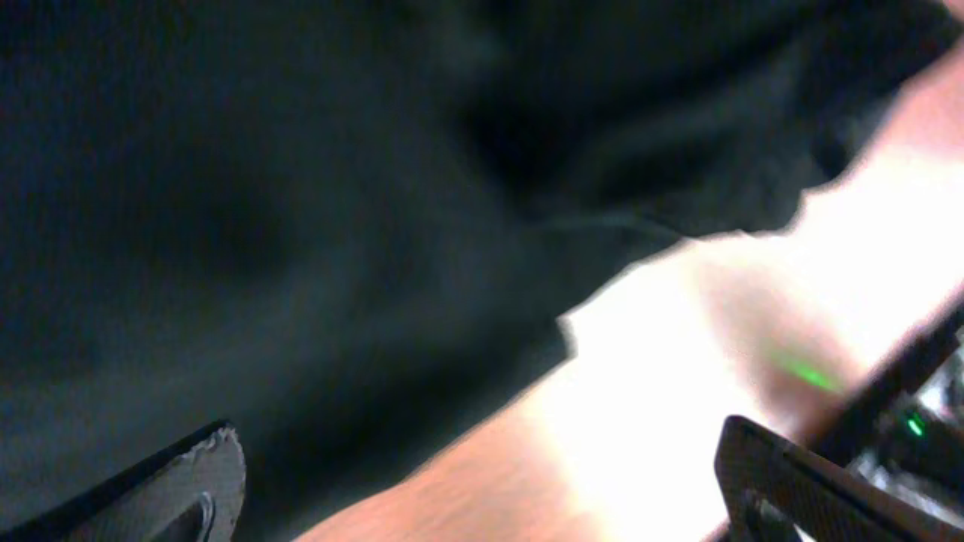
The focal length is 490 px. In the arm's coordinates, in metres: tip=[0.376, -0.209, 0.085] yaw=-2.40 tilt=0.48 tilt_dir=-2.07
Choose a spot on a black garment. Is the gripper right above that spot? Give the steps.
Black garment: pixel (476, 112)
Going straight down, the gripper lands at: (365, 292)
Offset right in the image ~ 0.037 m
Offset up in the image ~ 0.062 m
Image right, in the arm's axes = (cos(yaw), sin(yaw)) = (cos(-2.40), sin(-2.40)) = (-0.737, -0.675)
Image up, in the arm's axes = (-sin(yaw), cos(yaw)) = (0.675, -0.737)
Move = offset right * image right + offset up * image up = 0.037 * (-0.737, -0.675) + 0.062 * (0.675, -0.737) = (0.015, -0.071) m
Target = tip + move = (0.376, -0.209) + (0.015, -0.071) = (0.391, -0.280) m
Distance to move = sqrt(0.015**2 + (-0.071)**2) = 0.073 m
Lined up (within 0.02 m)? 0.073 >= 0.02, so no
